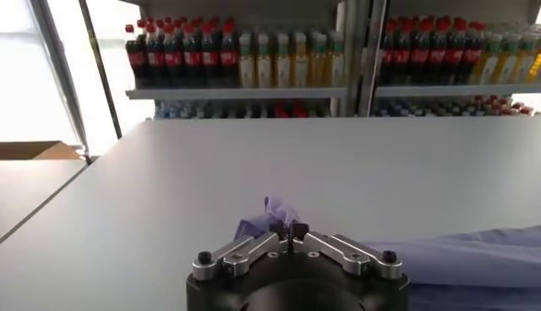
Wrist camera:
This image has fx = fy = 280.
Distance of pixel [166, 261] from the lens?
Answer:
roughly 12 inches
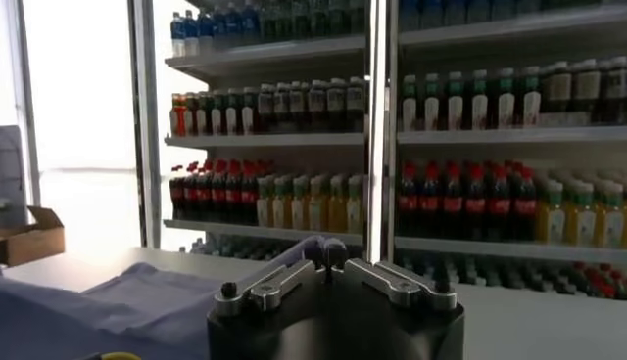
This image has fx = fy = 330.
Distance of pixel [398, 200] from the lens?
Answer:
roughly 44 inches
